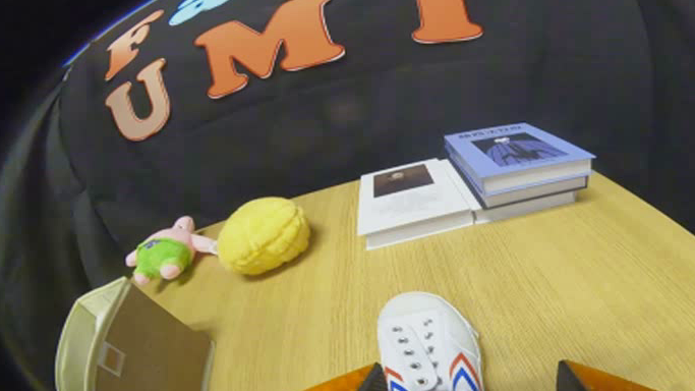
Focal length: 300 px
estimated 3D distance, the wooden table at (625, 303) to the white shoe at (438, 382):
7.8 inches.
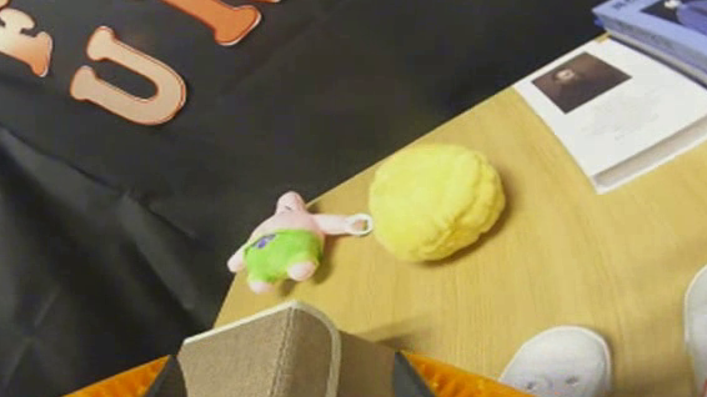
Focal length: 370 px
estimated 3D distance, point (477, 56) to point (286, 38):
13.2 inches.
